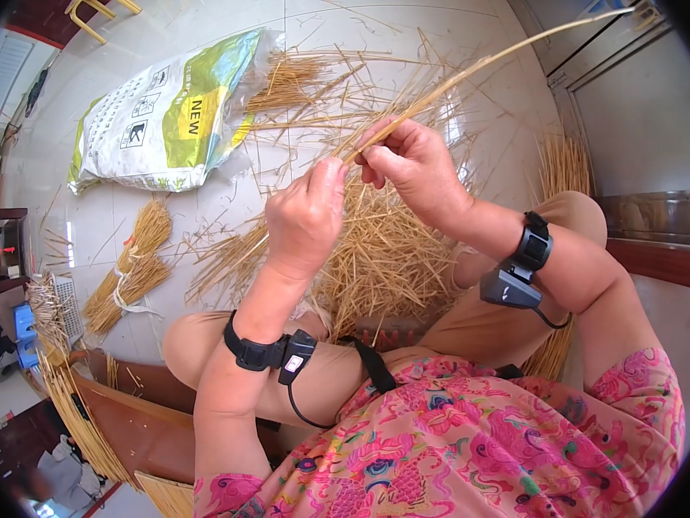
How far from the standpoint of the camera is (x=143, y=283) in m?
0.677

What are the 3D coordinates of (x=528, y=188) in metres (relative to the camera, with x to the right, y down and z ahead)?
(0.546, -0.205, 0.628)

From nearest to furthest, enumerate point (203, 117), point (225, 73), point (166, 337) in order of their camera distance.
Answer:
1. point (166, 337)
2. point (225, 73)
3. point (203, 117)

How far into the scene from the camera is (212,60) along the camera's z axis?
53.1 centimetres

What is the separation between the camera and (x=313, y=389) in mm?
392

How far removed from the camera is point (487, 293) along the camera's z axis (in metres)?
0.228

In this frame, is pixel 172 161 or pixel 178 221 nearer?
pixel 172 161

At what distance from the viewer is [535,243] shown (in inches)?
8.01

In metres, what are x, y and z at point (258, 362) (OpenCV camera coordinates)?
(-0.093, 0.112, 0.261)

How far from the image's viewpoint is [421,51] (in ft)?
1.966

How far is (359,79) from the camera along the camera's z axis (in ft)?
2.077

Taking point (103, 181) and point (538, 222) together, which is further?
point (103, 181)

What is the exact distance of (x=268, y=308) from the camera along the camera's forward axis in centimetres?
26.0

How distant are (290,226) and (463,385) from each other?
25.4cm

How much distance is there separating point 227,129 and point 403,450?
77.2cm

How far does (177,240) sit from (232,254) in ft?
0.715

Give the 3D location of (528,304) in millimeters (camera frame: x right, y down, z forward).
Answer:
(190, 48, 224)

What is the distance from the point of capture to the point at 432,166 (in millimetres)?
212

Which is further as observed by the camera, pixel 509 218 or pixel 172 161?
pixel 172 161

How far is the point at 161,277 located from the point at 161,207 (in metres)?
0.223

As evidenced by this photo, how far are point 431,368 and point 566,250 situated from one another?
0.832 ft

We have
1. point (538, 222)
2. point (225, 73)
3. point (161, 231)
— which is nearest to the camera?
point (538, 222)

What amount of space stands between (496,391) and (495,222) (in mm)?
173
